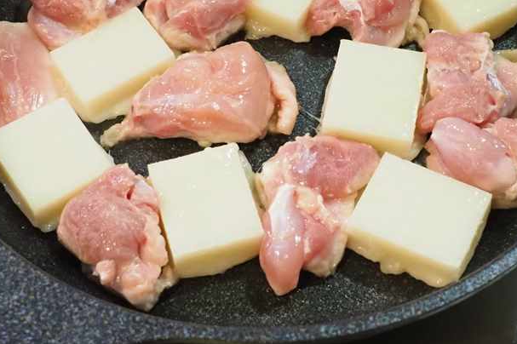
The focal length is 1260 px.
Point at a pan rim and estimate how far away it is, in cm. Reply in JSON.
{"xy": [303, 329], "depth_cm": 39.4}
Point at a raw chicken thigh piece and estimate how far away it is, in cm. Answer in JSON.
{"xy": [211, 100], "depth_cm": 49.0}
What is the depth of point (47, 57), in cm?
51.6
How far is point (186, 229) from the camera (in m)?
0.458
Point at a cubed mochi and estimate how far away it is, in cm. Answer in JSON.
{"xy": [417, 221], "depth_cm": 45.3}
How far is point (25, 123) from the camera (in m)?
0.484
